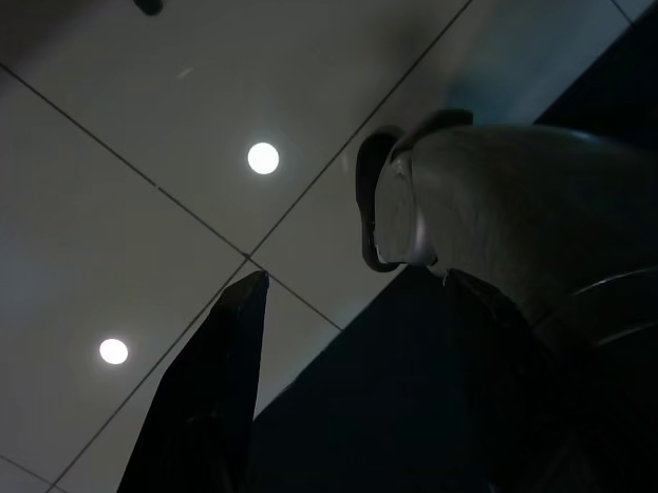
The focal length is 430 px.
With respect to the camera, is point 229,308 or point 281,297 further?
point 281,297

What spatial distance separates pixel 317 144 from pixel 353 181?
68 mm

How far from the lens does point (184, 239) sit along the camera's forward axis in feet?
1.959

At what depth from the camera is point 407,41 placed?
53.4cm

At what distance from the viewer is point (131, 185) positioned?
0.575 metres

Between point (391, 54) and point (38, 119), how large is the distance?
0.455 metres

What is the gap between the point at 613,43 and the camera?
553 millimetres

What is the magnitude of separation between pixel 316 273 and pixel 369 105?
239 millimetres

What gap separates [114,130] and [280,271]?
0.285 metres

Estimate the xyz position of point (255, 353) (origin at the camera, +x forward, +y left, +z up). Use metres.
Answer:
(0.097, 0.017, -0.024)

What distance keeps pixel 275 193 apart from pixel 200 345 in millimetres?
515

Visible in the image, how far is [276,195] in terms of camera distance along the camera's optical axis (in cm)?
58.3

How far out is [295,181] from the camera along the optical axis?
0.577 meters

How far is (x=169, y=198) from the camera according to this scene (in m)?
0.582

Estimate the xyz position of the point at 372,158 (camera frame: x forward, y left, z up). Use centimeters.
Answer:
(54.9, -5.5, 11.2)

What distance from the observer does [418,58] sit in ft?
1.777

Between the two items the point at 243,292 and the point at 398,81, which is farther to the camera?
the point at 398,81

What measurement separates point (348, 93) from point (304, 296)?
28.3 cm

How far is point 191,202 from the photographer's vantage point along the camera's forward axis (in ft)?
1.918

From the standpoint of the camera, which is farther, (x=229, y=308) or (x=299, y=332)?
(x=299, y=332)

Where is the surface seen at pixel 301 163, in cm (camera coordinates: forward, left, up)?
(57.1, 3.6, 11.1)
